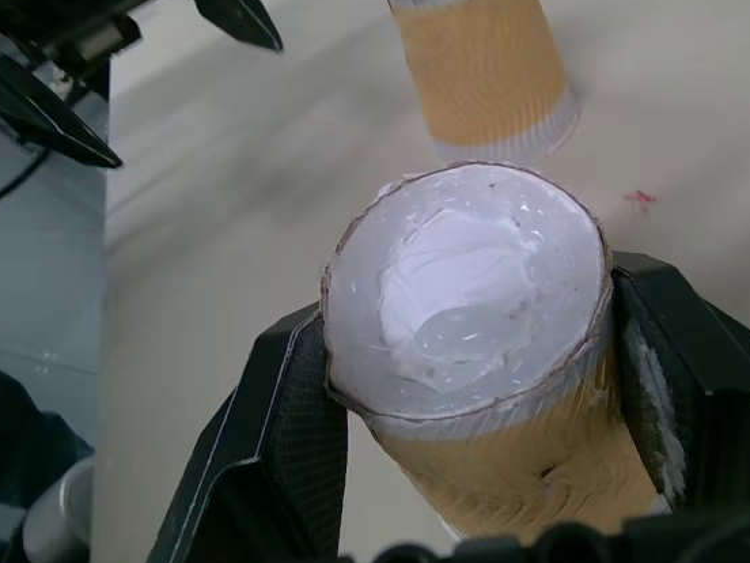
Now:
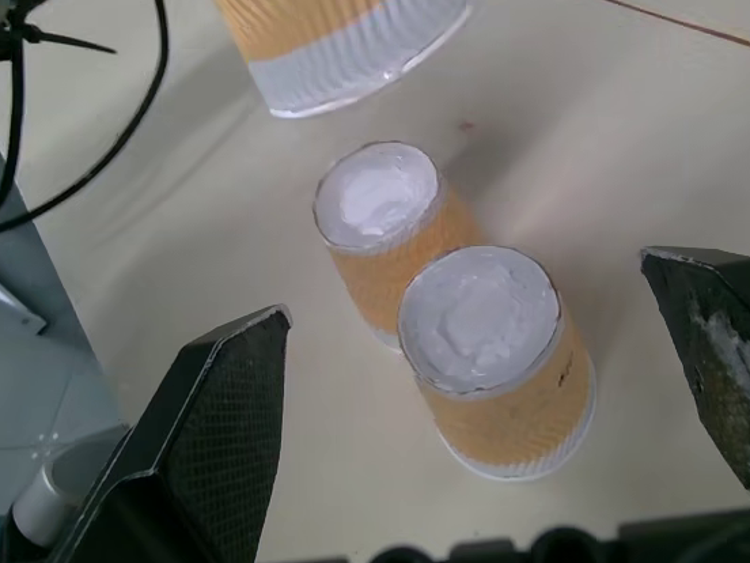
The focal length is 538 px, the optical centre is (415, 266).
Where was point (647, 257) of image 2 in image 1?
on the gripper
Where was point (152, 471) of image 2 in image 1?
on the gripper
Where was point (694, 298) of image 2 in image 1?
on the gripper
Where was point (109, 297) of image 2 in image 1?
[127, 349]
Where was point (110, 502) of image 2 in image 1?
on the gripper
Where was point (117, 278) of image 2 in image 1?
[144, 325]
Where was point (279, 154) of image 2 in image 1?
hidden
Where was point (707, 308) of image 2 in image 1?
on the gripper
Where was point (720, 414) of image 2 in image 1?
on the gripper
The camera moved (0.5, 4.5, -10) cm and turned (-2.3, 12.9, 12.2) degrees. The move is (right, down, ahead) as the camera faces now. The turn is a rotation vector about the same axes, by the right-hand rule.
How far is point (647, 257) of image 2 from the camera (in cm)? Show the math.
Match in image 1: it moves with the camera, so can't triangulate
Estimated depth ≈ 10.2 cm
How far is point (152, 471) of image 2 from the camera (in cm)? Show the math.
Match in image 1: it moves with the camera, so can't triangulate
Estimated depth ≈ 5.9 cm
